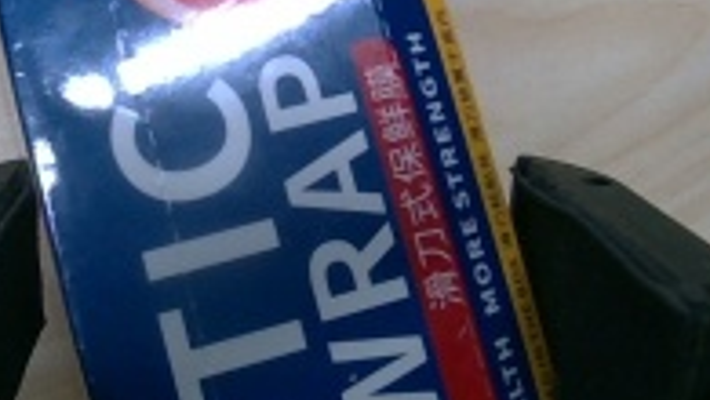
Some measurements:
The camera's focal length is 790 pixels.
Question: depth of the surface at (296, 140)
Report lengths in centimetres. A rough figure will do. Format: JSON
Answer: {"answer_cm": 8}

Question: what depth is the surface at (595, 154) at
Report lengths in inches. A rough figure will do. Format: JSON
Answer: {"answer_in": 6}

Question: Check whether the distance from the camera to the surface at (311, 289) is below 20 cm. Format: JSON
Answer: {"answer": true}

